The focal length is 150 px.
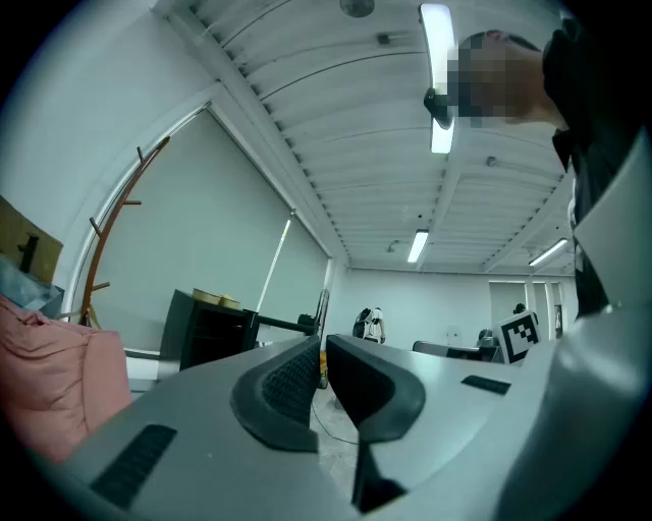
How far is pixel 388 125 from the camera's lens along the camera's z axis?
1.174m

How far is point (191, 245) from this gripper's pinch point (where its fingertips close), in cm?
143.6

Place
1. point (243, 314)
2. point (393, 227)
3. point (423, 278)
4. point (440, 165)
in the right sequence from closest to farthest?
point (243, 314) < point (440, 165) < point (393, 227) < point (423, 278)

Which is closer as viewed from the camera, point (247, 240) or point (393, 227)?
point (247, 240)

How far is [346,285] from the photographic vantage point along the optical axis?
13.907ft

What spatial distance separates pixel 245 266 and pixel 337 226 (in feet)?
6.676

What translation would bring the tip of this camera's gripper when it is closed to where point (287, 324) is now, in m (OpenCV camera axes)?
(-0.216, 0.323, 0.751)

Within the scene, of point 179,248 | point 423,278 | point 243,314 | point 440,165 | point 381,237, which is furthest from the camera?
point 423,278

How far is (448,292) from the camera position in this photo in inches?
124.13

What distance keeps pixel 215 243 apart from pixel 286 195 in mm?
1173

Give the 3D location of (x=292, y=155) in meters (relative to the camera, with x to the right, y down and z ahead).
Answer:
(-0.378, -1.339, 1.702)

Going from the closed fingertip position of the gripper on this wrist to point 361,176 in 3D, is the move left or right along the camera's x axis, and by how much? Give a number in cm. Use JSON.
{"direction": "right", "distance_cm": 50.0}

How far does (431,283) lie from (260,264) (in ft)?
12.871

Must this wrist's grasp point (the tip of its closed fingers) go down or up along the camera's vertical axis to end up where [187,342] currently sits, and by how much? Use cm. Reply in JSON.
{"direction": "down", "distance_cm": 29.6}

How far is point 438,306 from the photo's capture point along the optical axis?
3.122 meters

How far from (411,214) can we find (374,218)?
2.053 ft

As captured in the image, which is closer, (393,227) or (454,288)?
(393,227)

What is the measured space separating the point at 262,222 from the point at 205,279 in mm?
915

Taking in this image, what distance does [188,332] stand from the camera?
0.497 m

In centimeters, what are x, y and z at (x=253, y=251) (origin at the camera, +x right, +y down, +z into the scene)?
(-79.1, -10.2, 165.7)

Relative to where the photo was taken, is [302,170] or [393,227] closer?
[302,170]

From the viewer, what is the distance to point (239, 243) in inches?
58.63

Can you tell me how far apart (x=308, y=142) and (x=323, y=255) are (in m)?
2.231

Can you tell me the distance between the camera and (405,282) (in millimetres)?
3696

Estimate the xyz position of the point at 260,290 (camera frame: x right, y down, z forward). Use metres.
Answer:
(-0.765, 0.365, 1.787)

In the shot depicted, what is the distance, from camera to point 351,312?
384.4 centimetres

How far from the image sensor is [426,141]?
1196mm
